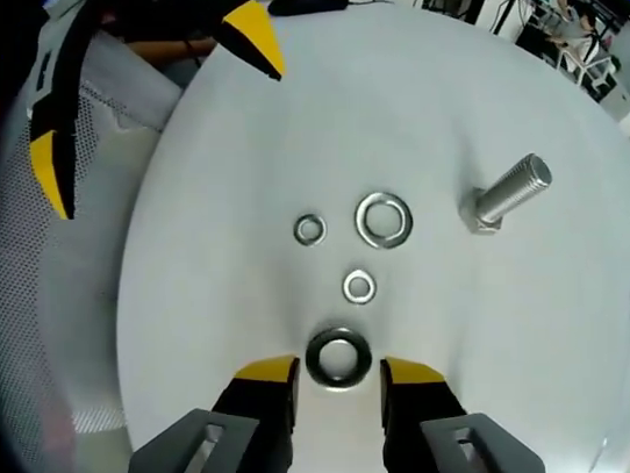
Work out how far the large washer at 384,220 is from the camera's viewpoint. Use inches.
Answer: about 5.6 inches
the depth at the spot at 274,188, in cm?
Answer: about 15.3 centimeters
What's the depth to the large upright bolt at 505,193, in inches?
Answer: about 4.0 inches
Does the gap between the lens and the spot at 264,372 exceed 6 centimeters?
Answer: yes
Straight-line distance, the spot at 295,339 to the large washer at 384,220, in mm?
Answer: about 86 millimeters
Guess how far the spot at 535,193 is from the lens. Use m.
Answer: about 0.085 meters
